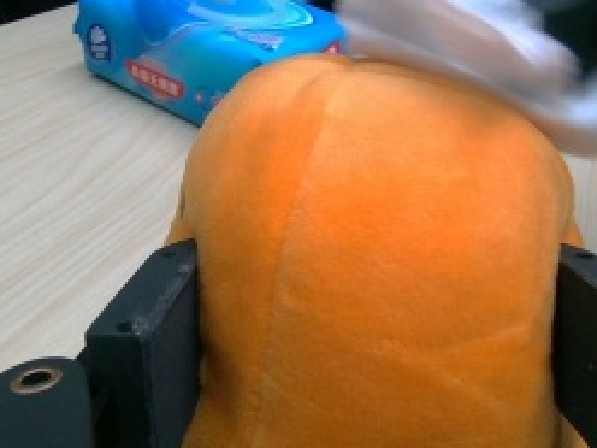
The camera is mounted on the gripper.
Pixel (114, 97) vs pixel (357, 78), which is nearer the lens?
a: pixel (114, 97)
b: pixel (357, 78)
=> b
What's the depth of the ball at (379, 287) in this frame?
a: 73 mm
b: 131 mm
c: 235 mm
d: 424 mm
=> a
please estimate depth for pixel (138, 160)
a: 487 mm
b: 318 mm
=> b
Camera distance of pixel (299, 213)?
a: 162 mm
b: 75 mm
=> b
From the camera, how far is pixel (403, 99)?
a: 82 mm
b: 56 mm
=> a
How far apart are pixel (138, 160) and the ball at (379, 287) in real space, point to point?
a: 1111 mm
b: 272 mm
c: 135 mm
d: 550 mm
=> b
